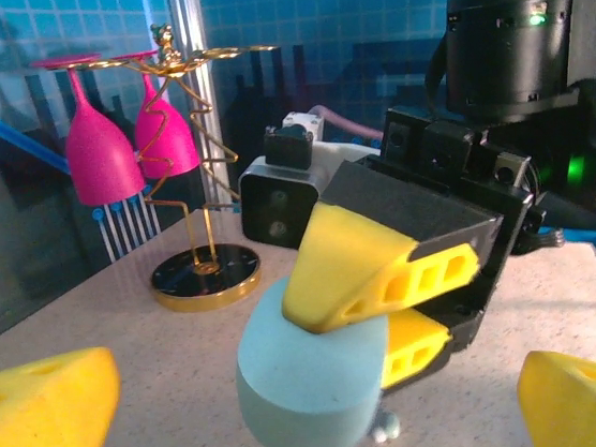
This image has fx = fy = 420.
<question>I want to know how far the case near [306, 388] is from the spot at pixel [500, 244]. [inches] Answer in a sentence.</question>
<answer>The vector from the case near [306, 388] to the spot at pixel [500, 244] has a length of 3.5 inches.</answer>
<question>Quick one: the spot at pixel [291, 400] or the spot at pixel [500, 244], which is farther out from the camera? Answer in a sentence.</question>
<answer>Of the pair the spot at pixel [500, 244] and the spot at pixel [291, 400], the one farther out is the spot at pixel [500, 244].</answer>
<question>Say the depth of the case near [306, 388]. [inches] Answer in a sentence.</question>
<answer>From where the picture was taken, the case near [306, 388] is about 4.1 inches away.</answer>
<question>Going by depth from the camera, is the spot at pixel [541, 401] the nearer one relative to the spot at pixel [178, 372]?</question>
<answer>yes</answer>
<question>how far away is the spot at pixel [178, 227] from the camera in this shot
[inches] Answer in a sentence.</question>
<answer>The range from the camera to the spot at pixel [178, 227] is 31.2 inches.</answer>
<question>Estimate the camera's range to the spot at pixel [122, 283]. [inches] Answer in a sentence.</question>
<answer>From the lens, the spot at pixel [122, 283] is about 24.5 inches away.</answer>
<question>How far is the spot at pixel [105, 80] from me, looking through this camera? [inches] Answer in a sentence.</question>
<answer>Seen from the camera, the spot at pixel [105, 80] lies at a depth of 25.5 inches.</answer>
